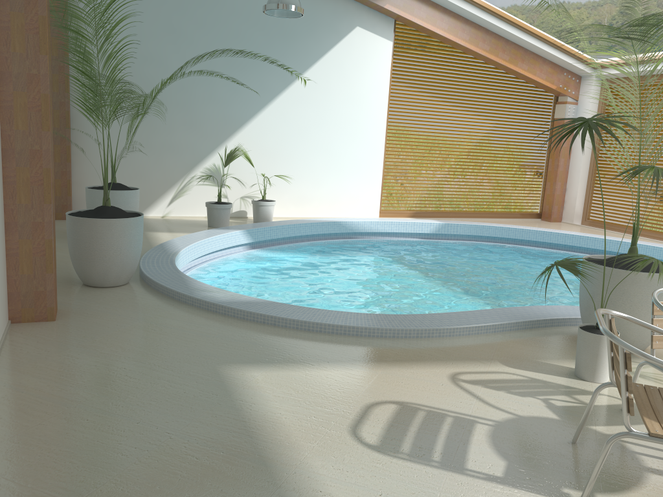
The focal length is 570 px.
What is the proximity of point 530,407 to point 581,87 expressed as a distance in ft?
34.3

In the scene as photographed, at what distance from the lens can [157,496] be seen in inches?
89.2

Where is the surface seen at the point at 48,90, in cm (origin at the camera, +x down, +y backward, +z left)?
(-107, -390, 192)

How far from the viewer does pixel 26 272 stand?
4063mm

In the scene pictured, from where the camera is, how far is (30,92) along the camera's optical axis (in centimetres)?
386

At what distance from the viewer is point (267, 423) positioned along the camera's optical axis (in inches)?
114

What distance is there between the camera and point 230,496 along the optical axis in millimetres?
2298

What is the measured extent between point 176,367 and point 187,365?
7 cm

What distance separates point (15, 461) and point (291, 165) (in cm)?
815

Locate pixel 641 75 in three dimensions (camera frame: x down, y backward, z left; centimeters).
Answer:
(-328, -1087, -587)

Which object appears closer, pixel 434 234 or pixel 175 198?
pixel 175 198

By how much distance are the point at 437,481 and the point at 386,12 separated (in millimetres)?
9286

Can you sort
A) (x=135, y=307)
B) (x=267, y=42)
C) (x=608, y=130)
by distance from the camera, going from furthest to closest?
(x=267, y=42), (x=135, y=307), (x=608, y=130)

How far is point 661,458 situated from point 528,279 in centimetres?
516

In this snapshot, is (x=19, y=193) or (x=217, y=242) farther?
(x=217, y=242)

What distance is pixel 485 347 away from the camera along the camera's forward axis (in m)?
4.22

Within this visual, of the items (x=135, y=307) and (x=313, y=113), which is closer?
(x=135, y=307)

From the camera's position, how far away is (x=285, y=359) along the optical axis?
375cm

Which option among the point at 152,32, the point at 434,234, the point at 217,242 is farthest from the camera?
the point at 434,234

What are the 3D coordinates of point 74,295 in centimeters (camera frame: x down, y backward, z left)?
(40, -487, 218)

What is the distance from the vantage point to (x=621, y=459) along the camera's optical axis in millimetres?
2769

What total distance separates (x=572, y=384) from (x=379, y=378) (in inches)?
48.9

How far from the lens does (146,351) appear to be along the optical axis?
3746mm
